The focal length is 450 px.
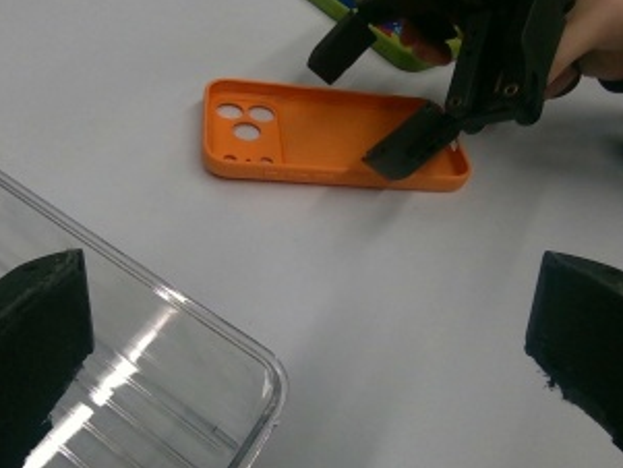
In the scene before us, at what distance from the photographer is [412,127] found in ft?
0.706

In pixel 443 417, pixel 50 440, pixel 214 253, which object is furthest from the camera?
pixel 214 253

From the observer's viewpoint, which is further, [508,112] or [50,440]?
[508,112]

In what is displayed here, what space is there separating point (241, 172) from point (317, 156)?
50 millimetres

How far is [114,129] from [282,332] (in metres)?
0.154

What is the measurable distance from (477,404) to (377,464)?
5.2 centimetres

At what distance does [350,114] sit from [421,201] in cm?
7.8

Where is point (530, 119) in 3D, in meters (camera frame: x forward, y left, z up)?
(0.197, -0.091, 0.048)

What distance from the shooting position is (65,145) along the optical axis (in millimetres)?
233

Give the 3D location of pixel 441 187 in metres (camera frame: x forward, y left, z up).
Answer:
(0.265, -0.074, 0.027)

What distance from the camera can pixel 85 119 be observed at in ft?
0.816

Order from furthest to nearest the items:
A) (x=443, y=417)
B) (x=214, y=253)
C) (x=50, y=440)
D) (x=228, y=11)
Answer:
(x=228, y=11), (x=214, y=253), (x=443, y=417), (x=50, y=440)

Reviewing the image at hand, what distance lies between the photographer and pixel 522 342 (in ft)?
0.707

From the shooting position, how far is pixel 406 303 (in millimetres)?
215

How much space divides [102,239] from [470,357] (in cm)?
17.4

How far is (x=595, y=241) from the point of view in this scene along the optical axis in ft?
0.883

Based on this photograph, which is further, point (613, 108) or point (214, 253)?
point (613, 108)

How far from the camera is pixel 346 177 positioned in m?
0.250

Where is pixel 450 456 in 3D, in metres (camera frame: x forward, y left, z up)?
(0.176, -0.052, -0.085)

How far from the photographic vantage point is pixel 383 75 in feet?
1.106

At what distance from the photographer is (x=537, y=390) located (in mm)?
202

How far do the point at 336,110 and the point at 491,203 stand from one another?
0.362 feet

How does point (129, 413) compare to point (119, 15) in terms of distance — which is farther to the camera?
point (119, 15)
